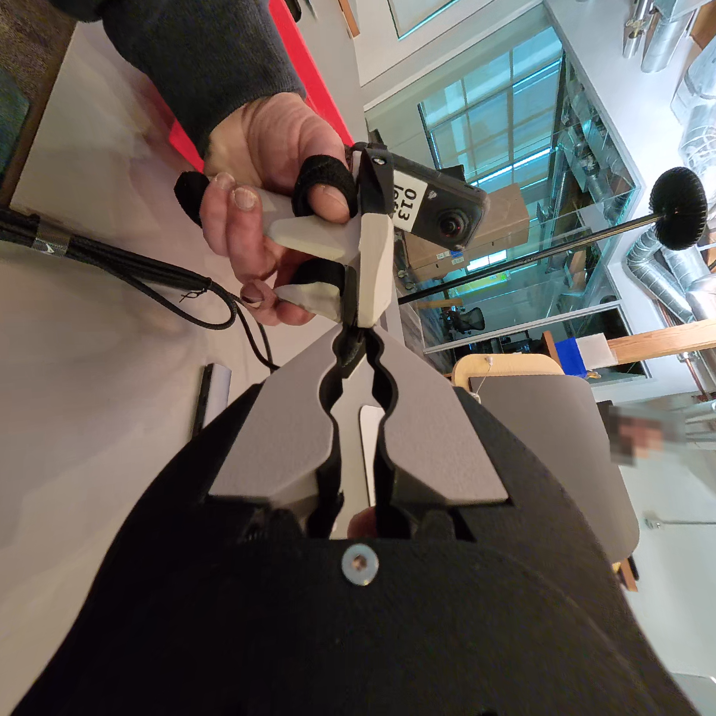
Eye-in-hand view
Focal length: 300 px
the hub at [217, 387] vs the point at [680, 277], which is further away That would be the point at [680, 277].
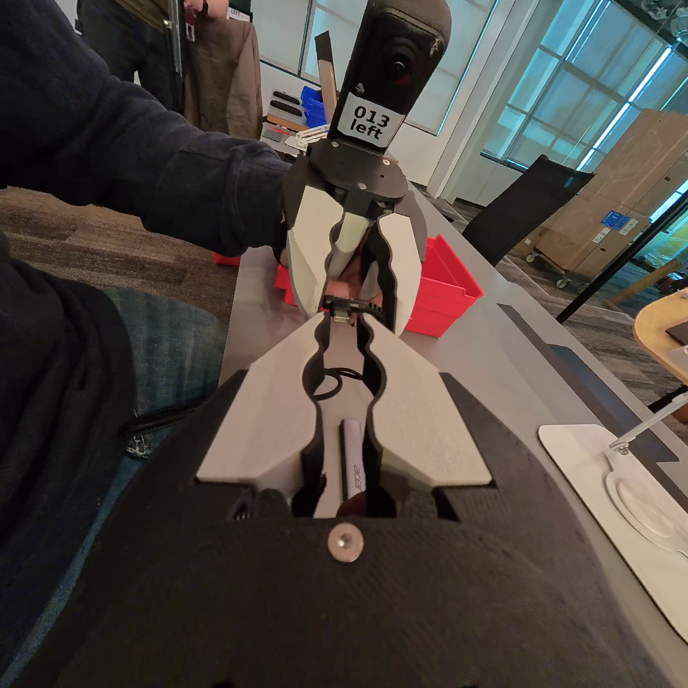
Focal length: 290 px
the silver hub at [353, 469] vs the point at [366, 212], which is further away That would be the silver hub at [353, 469].
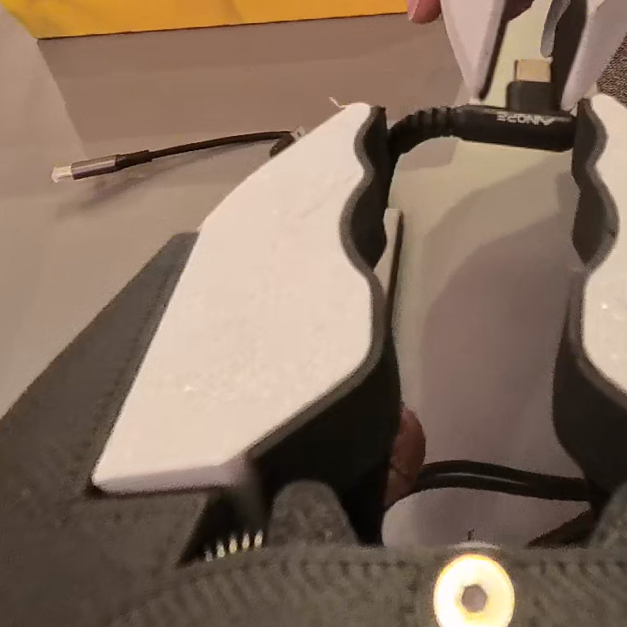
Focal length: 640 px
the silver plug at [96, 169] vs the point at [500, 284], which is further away That would be the silver plug at [96, 169].
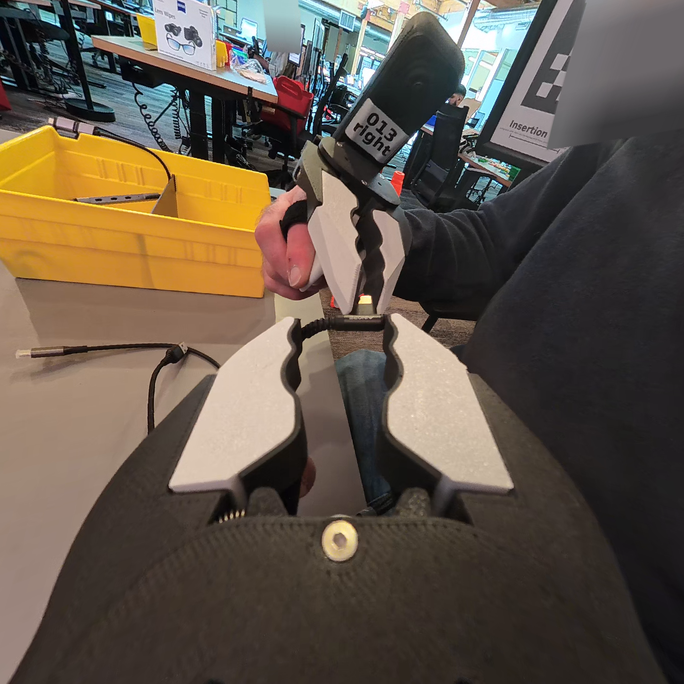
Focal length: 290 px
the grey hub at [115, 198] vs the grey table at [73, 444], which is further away That would be the grey hub.
